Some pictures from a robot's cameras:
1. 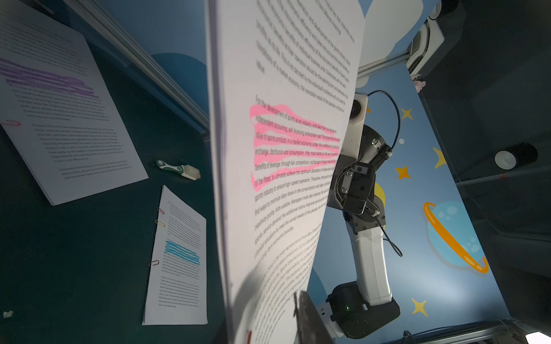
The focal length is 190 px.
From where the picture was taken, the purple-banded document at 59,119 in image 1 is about 30.6cm away.
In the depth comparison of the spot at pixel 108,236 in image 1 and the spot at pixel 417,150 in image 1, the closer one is the spot at pixel 108,236 in image 1.
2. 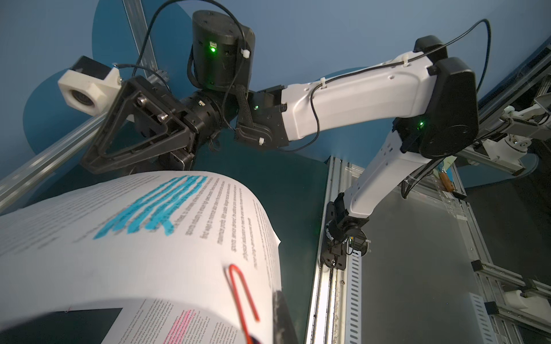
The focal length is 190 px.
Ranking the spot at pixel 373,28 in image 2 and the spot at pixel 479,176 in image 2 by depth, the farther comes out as the spot at pixel 479,176 in image 2.
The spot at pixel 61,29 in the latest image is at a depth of 42.0cm.
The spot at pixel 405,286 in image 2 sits 54.4cm from the camera.
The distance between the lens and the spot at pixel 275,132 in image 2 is 27.6cm.
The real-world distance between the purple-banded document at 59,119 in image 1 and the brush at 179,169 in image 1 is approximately 27.6cm.
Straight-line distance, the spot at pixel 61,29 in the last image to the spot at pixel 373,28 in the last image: 70.2cm.
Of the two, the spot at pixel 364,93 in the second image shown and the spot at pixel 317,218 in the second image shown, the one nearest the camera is the spot at pixel 364,93 in the second image shown.
